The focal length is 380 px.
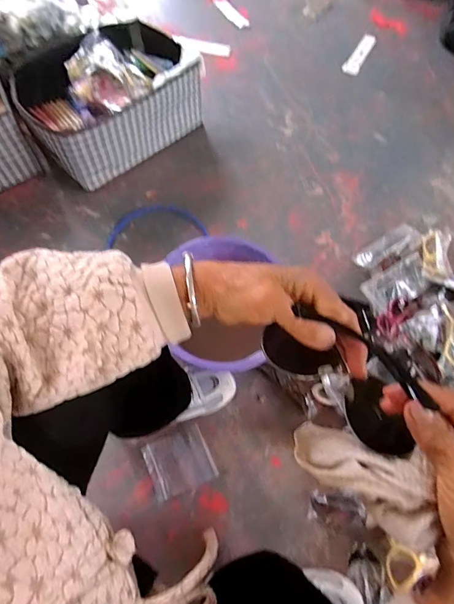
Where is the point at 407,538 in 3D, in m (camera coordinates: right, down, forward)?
(0.104, 0.136, 0.220)

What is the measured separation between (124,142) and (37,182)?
10.65 inches

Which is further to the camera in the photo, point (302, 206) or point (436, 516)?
point (302, 206)

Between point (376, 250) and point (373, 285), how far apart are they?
12.7cm

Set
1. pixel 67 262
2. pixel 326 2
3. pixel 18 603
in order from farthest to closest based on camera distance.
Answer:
pixel 326 2, pixel 67 262, pixel 18 603

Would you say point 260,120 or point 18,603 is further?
point 260,120

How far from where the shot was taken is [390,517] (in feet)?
0.743

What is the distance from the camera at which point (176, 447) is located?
73.6cm

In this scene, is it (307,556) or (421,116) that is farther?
(421,116)

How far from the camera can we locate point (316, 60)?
139.6 cm

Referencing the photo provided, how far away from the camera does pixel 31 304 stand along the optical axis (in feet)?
0.949

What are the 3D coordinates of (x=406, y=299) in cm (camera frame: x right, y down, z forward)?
(41.4, -0.5, 88.1)

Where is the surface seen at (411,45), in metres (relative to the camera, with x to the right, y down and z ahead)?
(0.716, -0.994, 1.479)

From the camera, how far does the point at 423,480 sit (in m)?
0.229

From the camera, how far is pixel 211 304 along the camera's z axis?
0.304 meters

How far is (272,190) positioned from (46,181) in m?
0.623

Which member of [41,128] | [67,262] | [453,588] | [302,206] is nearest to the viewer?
[453,588]

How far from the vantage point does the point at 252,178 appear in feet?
3.585

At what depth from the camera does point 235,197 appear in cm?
105.1

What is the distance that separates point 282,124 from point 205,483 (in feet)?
3.436

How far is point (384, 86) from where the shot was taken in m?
1.333

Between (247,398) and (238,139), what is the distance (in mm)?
790

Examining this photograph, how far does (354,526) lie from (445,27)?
176.5 cm
